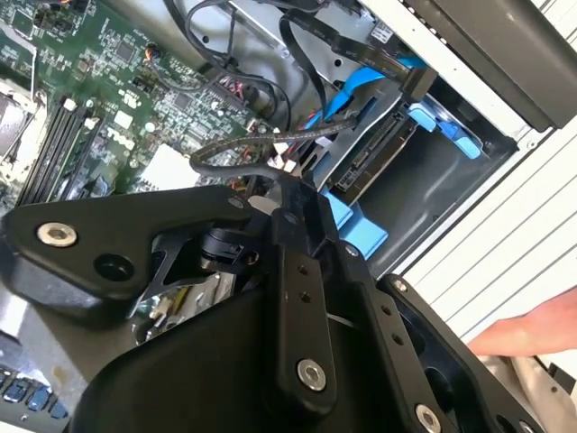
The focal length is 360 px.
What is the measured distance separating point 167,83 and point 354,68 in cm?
16.4

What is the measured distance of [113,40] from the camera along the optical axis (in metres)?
0.295

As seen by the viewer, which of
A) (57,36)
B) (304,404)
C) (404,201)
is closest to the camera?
(304,404)

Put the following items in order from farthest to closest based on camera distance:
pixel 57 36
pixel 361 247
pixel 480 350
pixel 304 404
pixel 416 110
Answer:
pixel 480 350, pixel 57 36, pixel 361 247, pixel 416 110, pixel 304 404

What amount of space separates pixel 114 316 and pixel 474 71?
0.184 metres

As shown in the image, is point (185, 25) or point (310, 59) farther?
point (185, 25)

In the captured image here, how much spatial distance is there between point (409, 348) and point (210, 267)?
58 mm

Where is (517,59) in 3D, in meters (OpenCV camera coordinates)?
(0.110, -0.074, 0.169)

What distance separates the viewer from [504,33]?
6.45 inches

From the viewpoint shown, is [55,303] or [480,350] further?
[480,350]

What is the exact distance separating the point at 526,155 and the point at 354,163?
9.2cm

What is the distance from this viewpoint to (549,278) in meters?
0.433

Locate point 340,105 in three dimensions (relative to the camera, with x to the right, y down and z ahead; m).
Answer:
(0.035, -0.073, 0.238)

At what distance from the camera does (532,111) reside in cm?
18.0

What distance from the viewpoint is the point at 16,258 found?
6.2 centimetres

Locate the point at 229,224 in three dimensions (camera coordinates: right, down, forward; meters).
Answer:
(-0.017, 0.003, 0.106)

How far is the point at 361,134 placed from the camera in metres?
0.209

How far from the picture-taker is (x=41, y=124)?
31.9 cm

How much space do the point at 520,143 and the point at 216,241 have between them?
0.173 meters

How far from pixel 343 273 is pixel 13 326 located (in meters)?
0.082

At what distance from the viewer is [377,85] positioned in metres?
0.223

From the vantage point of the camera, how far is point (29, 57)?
0.298 m

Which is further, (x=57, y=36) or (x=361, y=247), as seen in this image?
(x=57, y=36)
